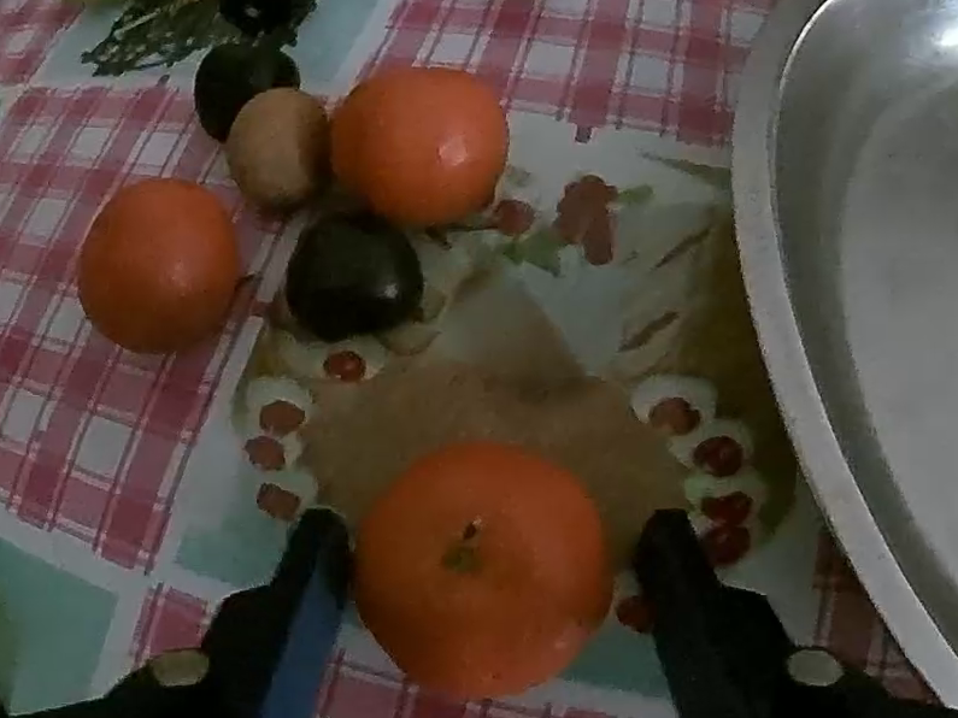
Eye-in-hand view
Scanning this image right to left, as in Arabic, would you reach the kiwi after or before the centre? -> after
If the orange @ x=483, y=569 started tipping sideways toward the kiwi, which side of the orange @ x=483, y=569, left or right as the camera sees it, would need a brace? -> left
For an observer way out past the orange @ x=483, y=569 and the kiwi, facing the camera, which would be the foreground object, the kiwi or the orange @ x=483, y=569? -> the kiwi
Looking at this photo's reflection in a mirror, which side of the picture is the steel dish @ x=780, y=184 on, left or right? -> left
